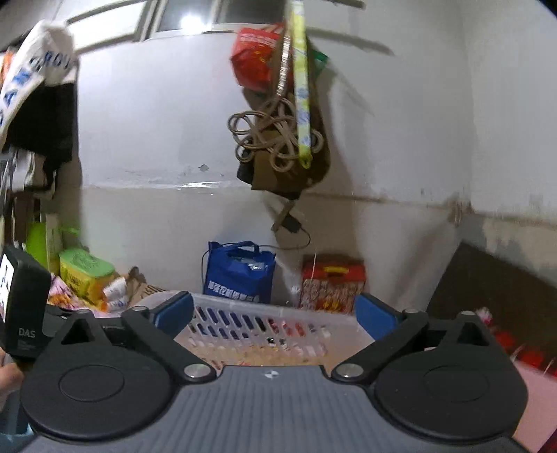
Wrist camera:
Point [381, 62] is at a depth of 0.872m.
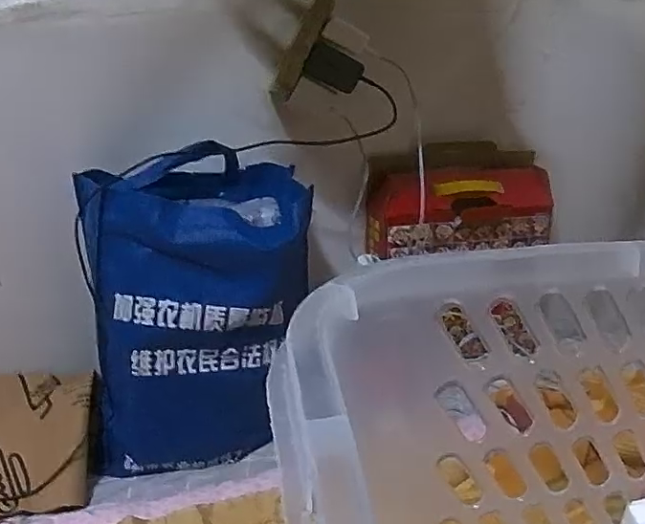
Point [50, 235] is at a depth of 0.841m.
